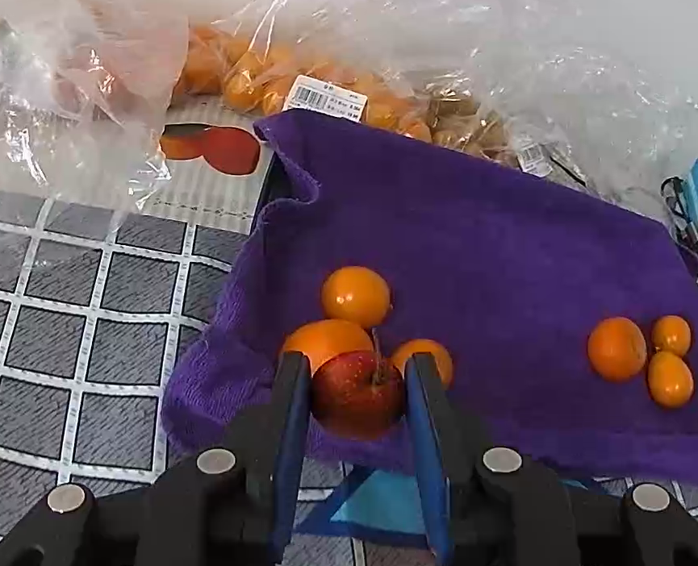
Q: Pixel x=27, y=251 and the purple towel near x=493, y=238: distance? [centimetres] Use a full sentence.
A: The 3D distance between pixel x=27, y=251 and the purple towel near x=493, y=238 comes to 29.6 cm.
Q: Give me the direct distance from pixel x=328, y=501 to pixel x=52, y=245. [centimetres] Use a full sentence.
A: The 3D distance between pixel x=328, y=501 and pixel x=52, y=245 comes to 18.7 cm.
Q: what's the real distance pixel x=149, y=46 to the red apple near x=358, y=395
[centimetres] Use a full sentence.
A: In the real scene, pixel x=149, y=46 and the red apple near x=358, y=395 are separated by 28.7 cm, point to point.
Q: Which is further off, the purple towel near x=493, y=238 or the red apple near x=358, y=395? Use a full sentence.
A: Of the pair the purple towel near x=493, y=238 and the red apple near x=358, y=395, the one farther out is the purple towel.
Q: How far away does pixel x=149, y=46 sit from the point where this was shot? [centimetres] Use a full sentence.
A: The camera's distance to pixel x=149, y=46 comes out to 28.7 cm.
